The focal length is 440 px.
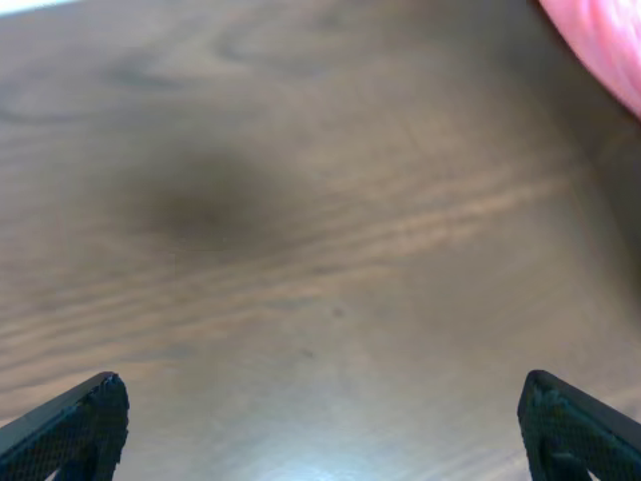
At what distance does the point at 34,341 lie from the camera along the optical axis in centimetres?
29.9

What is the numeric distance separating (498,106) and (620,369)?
259 millimetres

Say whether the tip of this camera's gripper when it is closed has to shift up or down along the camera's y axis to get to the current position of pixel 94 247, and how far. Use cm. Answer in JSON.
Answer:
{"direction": "up", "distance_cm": 2.8}

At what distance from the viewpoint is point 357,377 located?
0.323 m

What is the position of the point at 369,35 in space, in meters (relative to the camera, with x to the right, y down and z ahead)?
(0.049, -0.205, 0.434)

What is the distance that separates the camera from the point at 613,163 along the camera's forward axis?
1.394 ft

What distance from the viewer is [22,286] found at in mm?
309

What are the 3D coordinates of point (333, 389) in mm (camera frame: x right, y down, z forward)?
(9, 109, 318)

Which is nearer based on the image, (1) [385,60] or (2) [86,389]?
(2) [86,389]

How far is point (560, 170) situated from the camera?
0.413 metres

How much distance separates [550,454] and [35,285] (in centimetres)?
34.0

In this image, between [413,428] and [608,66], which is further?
[608,66]

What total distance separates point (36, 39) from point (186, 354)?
311 mm

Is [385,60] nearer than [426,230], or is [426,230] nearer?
[426,230]

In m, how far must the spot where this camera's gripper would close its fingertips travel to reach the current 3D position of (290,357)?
0.233

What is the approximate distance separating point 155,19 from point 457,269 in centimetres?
35.8

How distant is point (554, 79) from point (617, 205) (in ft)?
0.476

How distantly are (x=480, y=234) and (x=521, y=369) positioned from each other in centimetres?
11.5

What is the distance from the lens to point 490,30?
0.461 meters

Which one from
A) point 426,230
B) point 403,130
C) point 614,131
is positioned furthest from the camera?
point 614,131

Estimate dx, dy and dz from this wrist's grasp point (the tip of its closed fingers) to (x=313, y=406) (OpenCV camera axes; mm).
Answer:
(-3, 86, 216)

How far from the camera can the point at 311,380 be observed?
318 mm

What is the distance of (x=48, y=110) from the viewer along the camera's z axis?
35.8cm

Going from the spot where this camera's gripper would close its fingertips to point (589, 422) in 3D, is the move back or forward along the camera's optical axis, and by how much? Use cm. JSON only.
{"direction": "back", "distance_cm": 2.3}

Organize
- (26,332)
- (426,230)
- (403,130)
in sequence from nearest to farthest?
1. (26,332)
2. (426,230)
3. (403,130)

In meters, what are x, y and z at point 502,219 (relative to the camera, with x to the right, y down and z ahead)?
(0.161, -0.018, 0.385)

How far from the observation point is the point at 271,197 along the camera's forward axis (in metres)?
0.361
